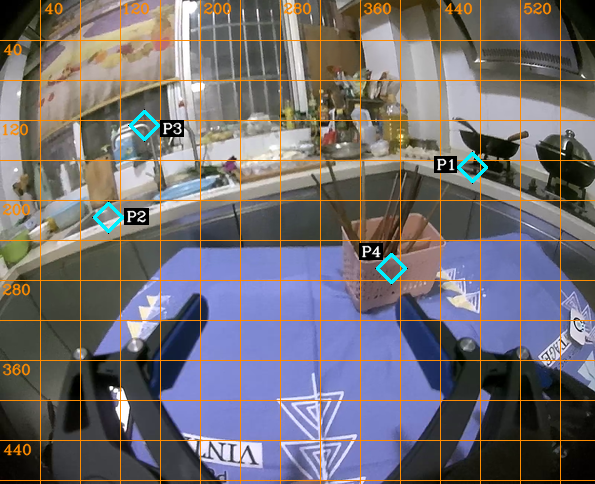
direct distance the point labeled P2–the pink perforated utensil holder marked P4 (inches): 41.9
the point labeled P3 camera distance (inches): 30.3
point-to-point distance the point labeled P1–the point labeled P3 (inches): 56.6
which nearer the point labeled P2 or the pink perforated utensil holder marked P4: pink perforated utensil holder marked P4
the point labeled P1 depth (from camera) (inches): 28.9
